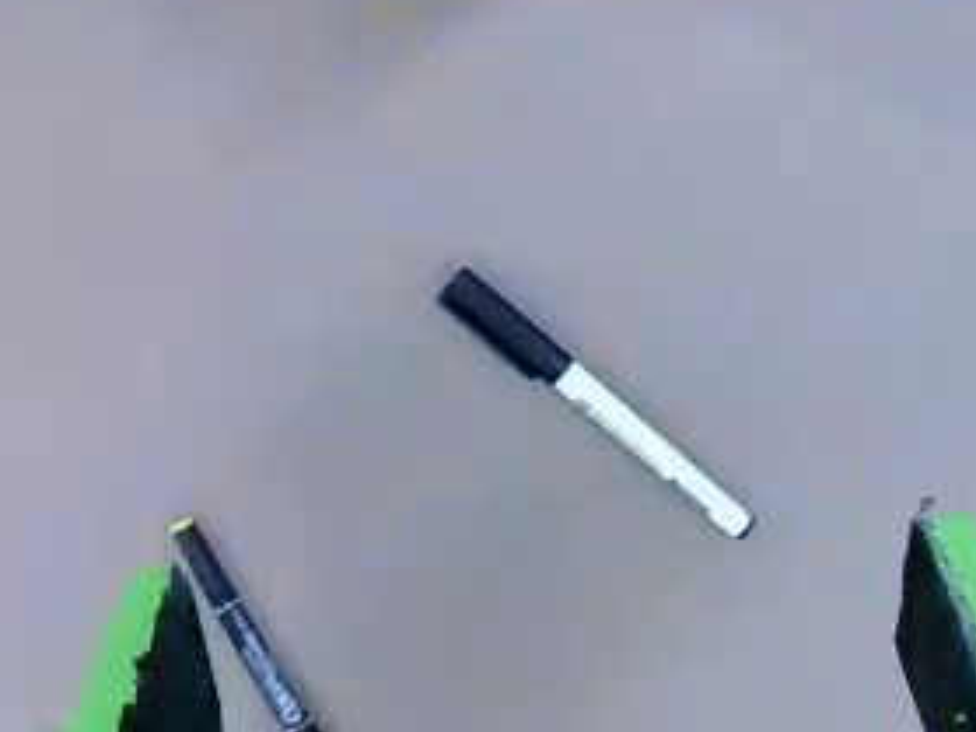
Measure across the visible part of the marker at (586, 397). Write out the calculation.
Physical span ≈ 14.0 cm
Edges: (448, 280), (747, 534)
Apparent span = √((747 - 448)² + (534 - 280)²) = 392 px
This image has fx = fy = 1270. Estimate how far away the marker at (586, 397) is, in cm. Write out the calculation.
Distance from the camera = focal length × physical span / apparent span = 1270 × 14.0 / 392 = 45.4 cm
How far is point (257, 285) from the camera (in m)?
0.443
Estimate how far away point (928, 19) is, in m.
0.441
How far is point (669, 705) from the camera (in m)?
0.433
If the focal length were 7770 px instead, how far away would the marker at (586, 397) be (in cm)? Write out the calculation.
Distance from the camera = focal length × physical span / apparent span = 7770 × 14.0 / 392 = 277.5 cm
